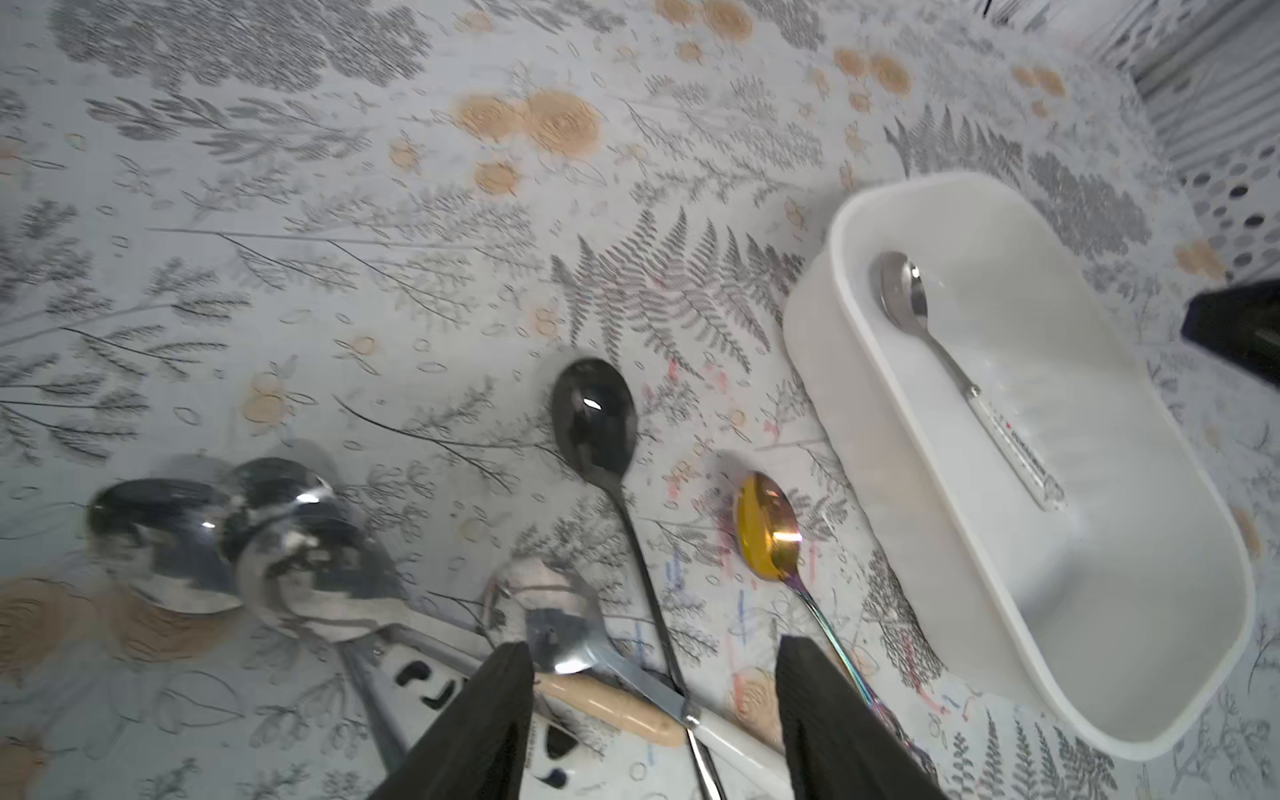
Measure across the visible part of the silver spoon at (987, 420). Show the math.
Actual size: about 17.4 cm
Edges: (879, 255), (1046, 510)
Size in the image = sqrt((1046 - 879)^2 + (510 - 255)^2) = 305 px
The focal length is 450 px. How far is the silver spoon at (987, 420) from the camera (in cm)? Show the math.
Distance from the camera = focal length * actual size / size in the image = 450 * 17.4 / 305 = 25.7 cm
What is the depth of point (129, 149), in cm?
19.2
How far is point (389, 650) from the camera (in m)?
0.167
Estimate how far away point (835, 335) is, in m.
0.208
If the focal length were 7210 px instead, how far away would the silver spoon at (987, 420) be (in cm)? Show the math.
Distance from the camera = focal length * actual size / size in the image = 7210 * 17.4 / 305 = 411.3 cm
